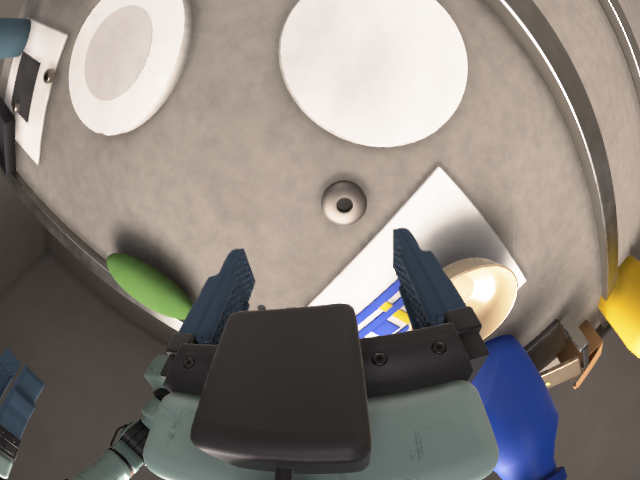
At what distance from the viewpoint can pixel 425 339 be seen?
6.4 centimetres

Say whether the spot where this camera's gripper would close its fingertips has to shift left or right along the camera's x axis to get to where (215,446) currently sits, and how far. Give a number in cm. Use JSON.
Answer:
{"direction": "left", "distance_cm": 1.7}

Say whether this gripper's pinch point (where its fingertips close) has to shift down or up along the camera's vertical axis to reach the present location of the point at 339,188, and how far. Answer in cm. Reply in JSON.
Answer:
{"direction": "up", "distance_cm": 5.8}

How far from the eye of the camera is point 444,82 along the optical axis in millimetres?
165

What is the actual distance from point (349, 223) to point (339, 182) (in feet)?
0.138

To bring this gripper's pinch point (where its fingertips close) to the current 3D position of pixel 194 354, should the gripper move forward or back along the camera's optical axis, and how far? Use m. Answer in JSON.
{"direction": "back", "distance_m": 0.088}

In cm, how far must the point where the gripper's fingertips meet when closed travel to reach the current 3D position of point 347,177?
10.1

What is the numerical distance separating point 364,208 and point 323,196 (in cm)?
4.1

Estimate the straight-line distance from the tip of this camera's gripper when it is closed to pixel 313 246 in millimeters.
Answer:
105

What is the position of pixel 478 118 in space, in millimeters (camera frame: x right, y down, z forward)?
(158, -121, 189)

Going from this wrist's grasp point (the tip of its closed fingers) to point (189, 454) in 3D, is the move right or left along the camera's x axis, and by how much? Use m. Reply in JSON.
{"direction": "left", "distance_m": 0.033}

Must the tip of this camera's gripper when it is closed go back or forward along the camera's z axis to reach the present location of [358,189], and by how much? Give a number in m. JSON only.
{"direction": "forward", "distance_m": 0.064}

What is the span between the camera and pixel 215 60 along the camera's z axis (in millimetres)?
168

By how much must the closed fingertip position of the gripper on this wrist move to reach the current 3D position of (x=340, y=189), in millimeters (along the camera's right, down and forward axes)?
(19, -57, 64)

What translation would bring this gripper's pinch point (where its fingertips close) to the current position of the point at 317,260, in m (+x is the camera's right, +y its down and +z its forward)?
(-0.003, 0.012, 0.113)

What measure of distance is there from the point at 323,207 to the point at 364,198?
4.0cm

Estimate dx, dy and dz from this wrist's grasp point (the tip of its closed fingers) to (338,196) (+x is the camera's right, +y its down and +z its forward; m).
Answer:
(0.017, -0.051, 0.067)

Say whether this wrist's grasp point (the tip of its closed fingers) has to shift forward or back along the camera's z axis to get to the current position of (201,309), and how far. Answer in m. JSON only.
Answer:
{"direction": "back", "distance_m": 0.053}

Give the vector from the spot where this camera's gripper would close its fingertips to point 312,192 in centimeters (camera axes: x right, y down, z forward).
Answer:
(-0.7, -5.7, 7.5)

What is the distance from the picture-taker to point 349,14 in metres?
0.140
